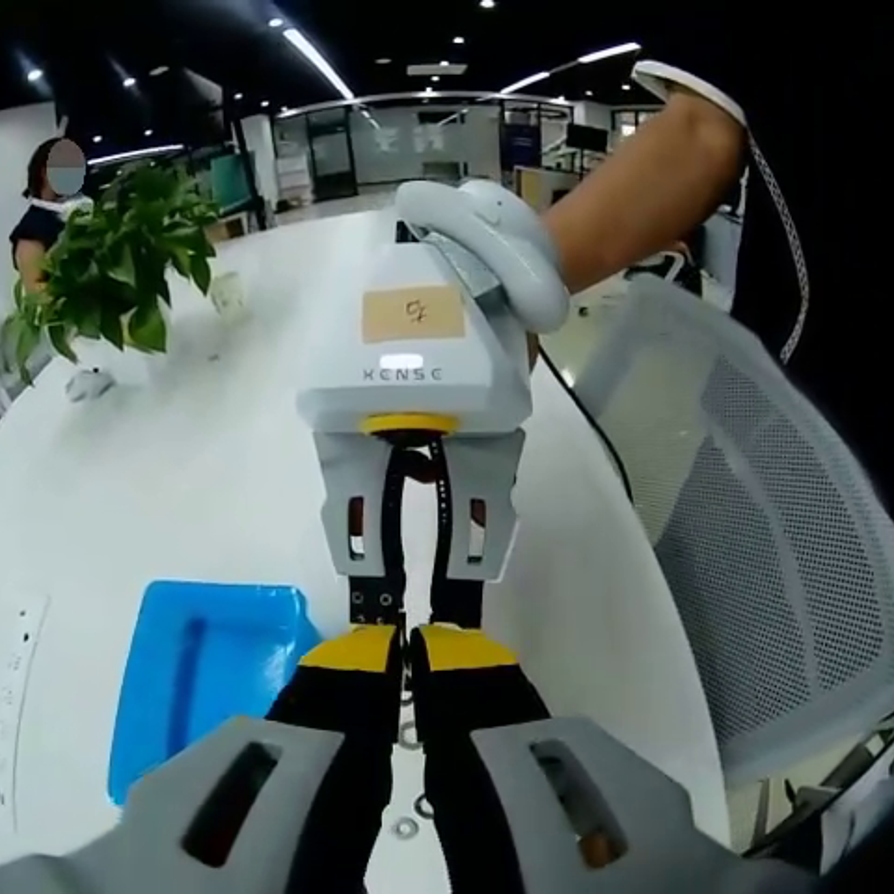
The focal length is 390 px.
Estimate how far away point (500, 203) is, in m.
0.088
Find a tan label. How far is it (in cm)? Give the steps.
Pixel: (419, 311)
Opposite edges: (362, 317), (463, 310)
Span in the image = √((463 - 362)² + (317 - 310)²) = 101 px
True span ≈ 2.5 cm
Distance = focal length × true span / span in the image = 390 × 2.5 / 101 = 9.7 cm
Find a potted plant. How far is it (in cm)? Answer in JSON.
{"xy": [112, 252], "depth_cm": 34.6}
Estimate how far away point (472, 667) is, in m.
0.080
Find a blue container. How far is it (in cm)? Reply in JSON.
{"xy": [216, 650], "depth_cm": 23.5}
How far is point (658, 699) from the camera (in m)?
0.180
